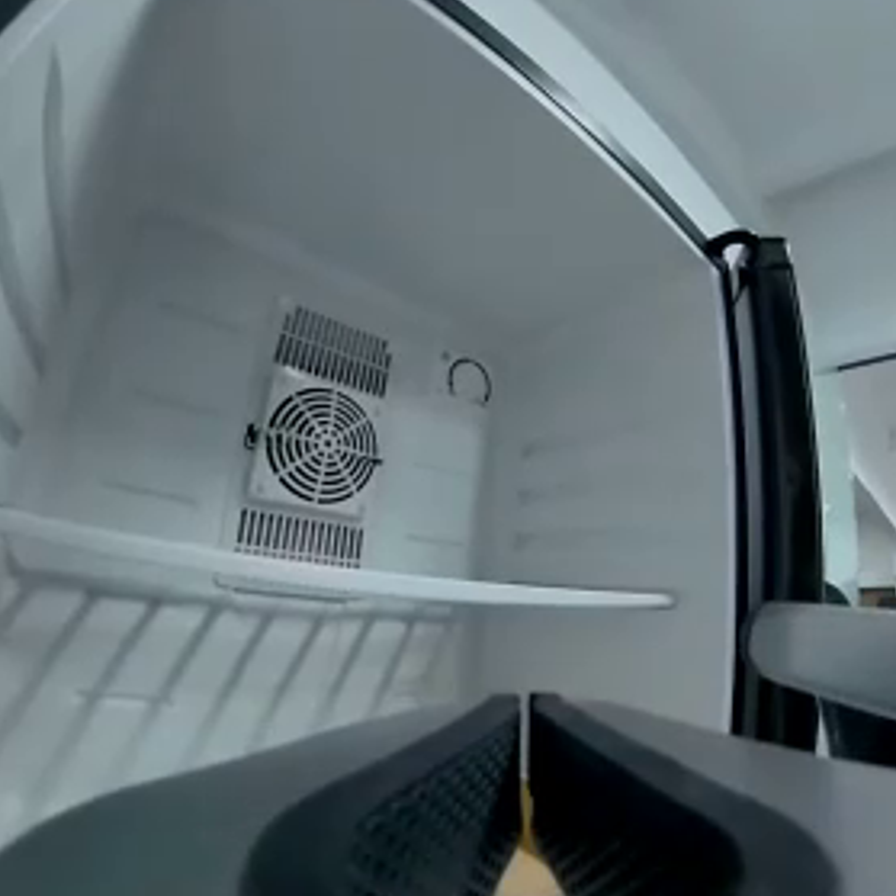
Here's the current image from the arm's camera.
For a 4 centimetres opening, is the round fan grille at (322, 438) narrow enough? Write 1 for yes and 0 for no.
0
depth of the round fan grille at (322, 438)
32.6 centimetres.
